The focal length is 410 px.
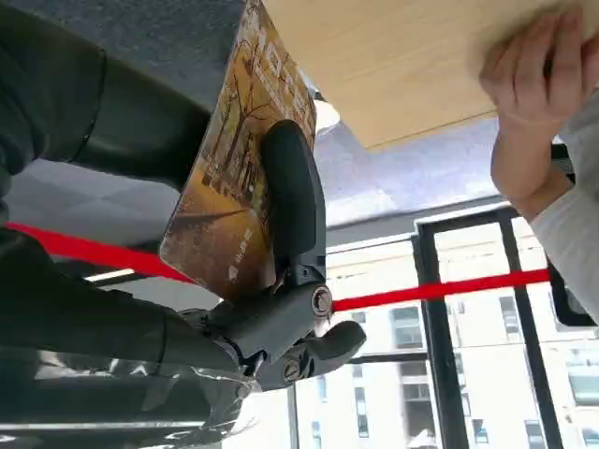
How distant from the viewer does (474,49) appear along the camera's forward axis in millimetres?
391

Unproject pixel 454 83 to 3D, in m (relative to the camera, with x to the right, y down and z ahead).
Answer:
(0.169, -0.154, 0.444)

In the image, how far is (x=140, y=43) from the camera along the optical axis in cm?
136.1

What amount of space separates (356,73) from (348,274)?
3.79m

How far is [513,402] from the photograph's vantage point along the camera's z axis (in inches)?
122.37

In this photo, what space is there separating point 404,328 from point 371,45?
3627 millimetres

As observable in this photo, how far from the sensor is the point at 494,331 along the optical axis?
3317 mm

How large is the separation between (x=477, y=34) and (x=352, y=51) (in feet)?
0.38

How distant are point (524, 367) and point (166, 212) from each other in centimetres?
299.7

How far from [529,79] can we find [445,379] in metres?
3.46

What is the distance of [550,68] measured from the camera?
37.0 centimetres

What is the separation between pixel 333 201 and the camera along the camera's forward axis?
302.8 centimetres

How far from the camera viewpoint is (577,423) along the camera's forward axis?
2.90 m

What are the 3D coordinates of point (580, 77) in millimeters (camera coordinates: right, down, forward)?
(250, -131, 362)

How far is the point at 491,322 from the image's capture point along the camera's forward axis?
10.978 ft

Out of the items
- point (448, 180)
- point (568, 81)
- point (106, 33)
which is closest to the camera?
point (568, 81)

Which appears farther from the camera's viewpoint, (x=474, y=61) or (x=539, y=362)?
(x=539, y=362)

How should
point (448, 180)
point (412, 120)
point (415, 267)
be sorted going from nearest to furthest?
point (412, 120) → point (448, 180) → point (415, 267)

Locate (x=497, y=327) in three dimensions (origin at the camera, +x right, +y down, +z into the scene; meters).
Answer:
(1.619, 0.848, 3.318)

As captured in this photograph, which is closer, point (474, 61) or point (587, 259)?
point (474, 61)

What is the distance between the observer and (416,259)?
3.77m

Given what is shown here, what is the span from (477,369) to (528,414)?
448 millimetres

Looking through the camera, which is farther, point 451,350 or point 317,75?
point 451,350
